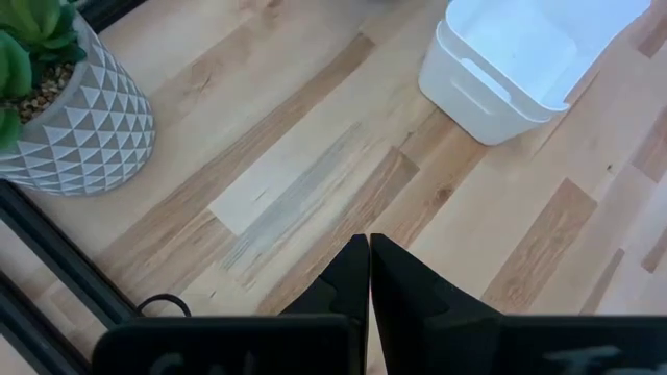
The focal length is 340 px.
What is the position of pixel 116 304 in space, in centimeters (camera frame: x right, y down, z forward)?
(-18.8, 9.7, 28.4)

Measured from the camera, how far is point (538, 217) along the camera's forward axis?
0.37 m

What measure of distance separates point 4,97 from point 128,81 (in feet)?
0.30

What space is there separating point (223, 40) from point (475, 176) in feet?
1.06

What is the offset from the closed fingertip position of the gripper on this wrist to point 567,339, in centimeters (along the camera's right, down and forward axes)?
(1.4, -0.3, -7.4)

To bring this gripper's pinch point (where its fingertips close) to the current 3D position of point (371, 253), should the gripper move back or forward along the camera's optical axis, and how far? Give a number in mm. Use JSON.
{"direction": "back", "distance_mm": 19}

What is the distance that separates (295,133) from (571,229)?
0.32m

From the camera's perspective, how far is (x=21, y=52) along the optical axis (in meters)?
0.20

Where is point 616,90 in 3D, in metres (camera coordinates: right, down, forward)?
(0.361, -0.130, 0.431)

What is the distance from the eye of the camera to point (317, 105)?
0.37 m

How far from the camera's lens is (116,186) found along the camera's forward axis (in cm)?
32.0

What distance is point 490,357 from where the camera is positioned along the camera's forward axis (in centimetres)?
3.7

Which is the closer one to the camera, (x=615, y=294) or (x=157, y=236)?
(x=157, y=236)

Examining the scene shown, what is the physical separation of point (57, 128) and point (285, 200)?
187 millimetres

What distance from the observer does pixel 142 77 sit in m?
0.36

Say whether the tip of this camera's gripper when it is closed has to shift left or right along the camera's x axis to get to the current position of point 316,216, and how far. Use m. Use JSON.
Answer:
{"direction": "left", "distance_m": 0.031}

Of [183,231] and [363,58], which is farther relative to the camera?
[363,58]

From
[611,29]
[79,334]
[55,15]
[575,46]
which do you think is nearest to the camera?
[55,15]

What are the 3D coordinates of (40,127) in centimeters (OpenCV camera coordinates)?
(-18.7, -4.0, 21.0)

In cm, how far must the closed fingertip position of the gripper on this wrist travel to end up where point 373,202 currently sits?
24.6

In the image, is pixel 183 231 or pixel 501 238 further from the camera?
pixel 501 238

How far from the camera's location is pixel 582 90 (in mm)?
424

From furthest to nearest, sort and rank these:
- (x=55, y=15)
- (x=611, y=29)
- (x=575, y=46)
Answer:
1. (x=575, y=46)
2. (x=611, y=29)
3. (x=55, y=15)

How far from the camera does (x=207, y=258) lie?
320 mm

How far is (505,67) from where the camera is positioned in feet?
1.33

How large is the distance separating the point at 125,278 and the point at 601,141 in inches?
21.51

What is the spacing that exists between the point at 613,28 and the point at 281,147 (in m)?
0.38
